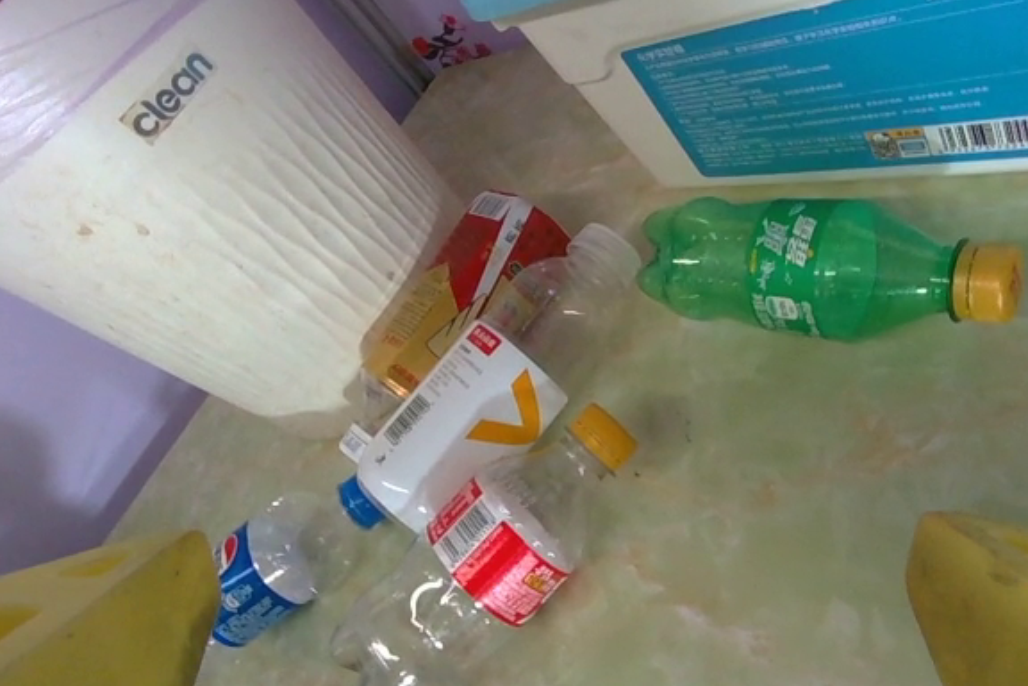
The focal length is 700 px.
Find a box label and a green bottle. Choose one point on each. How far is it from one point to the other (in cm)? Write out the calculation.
Box label: at (948, 68), depth ≈ 27.6 cm
Green bottle: at (834, 268), depth ≈ 27.9 cm
Gap across the image ≈ 9.2 cm
Depth gap = 27.9 - 27.6 = 0.3 cm
Distance = √(gap across the image² + depth gap²) = √(9.2² + 0.3²) = 9.2 cm
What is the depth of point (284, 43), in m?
0.387
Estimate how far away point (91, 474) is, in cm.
65.5
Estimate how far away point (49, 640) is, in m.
0.065
